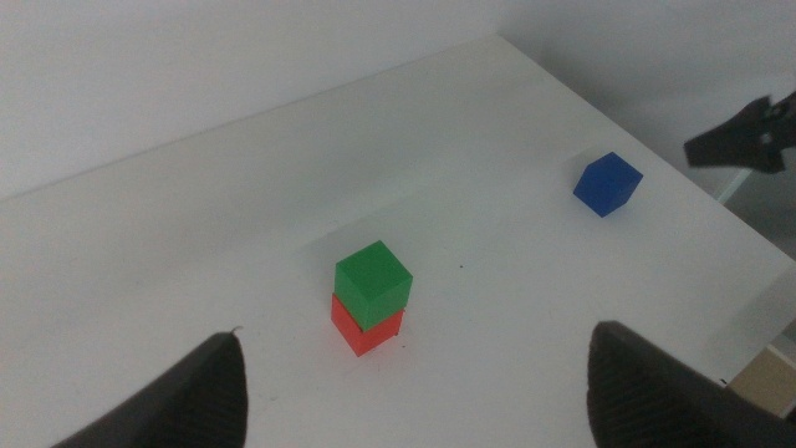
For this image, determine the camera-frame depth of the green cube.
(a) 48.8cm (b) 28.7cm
(a)
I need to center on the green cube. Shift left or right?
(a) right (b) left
(b)
